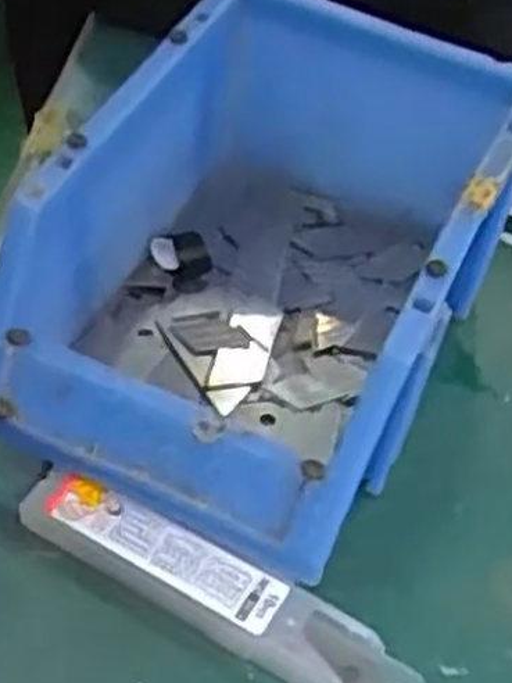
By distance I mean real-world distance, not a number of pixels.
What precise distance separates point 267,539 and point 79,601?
5.9 cm

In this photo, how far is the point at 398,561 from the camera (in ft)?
1.077

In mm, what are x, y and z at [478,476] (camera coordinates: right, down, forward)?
(72, 44, 353)

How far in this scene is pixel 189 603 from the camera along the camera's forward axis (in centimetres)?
30.2

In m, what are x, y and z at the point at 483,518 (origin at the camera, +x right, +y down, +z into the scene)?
(0.072, 0.056, 0.344)

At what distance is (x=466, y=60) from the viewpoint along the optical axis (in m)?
0.382

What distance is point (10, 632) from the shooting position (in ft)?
0.972

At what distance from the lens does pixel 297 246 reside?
0.407 metres

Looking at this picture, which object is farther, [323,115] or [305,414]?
[323,115]

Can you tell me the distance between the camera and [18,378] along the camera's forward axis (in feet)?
1.012

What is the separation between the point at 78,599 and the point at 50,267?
0.100 m

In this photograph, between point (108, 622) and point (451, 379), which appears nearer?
point (108, 622)

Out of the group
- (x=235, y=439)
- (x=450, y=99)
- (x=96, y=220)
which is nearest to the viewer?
(x=235, y=439)

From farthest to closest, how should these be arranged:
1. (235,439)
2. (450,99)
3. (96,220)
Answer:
(450,99) → (96,220) → (235,439)

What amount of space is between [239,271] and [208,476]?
0.117 m

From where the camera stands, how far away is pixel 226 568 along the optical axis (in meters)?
0.304

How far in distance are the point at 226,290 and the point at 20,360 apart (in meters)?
0.101

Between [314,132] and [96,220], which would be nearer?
[96,220]

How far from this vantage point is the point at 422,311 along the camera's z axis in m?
0.295

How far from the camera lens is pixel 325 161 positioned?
426 mm

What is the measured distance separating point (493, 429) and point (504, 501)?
0.028 m

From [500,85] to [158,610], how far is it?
21.0cm

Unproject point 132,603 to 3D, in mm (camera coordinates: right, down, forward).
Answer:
(-36, 75, 305)
